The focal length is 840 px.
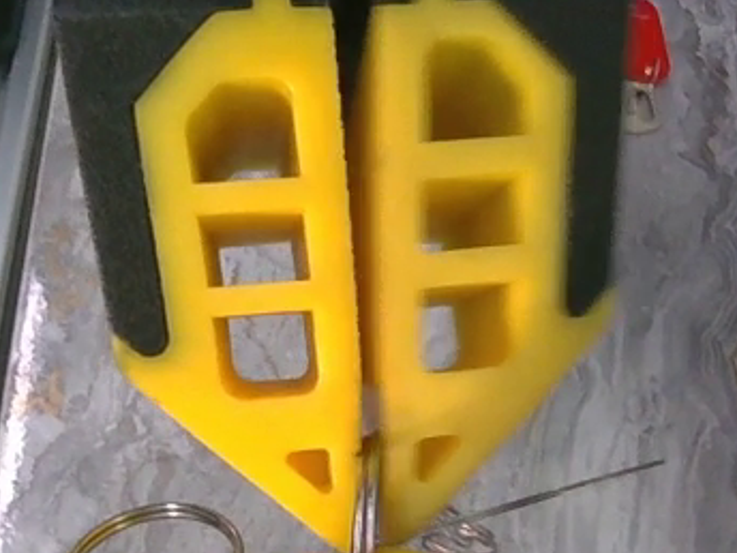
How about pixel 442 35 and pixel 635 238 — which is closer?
pixel 442 35

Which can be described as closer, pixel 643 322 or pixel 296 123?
pixel 296 123

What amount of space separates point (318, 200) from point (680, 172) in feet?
0.948

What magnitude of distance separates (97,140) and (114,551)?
0.207 metres

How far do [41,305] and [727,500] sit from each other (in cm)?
24.4

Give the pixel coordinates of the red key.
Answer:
(643, 39)

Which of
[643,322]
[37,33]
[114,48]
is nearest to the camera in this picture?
[114,48]

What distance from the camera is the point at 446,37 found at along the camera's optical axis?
84 millimetres

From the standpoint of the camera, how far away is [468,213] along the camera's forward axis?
0.320ft

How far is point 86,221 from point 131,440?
0.272 feet

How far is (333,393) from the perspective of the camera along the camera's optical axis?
90mm

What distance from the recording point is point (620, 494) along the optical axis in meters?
0.283

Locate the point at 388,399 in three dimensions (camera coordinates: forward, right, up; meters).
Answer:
(0.092, 0.002, -0.014)

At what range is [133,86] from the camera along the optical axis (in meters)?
0.081

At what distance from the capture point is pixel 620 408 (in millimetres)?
295

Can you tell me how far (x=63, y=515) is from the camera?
258 millimetres

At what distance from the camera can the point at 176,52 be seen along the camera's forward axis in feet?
0.264

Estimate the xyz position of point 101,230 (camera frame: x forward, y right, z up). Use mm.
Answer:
(83, -27, 5)
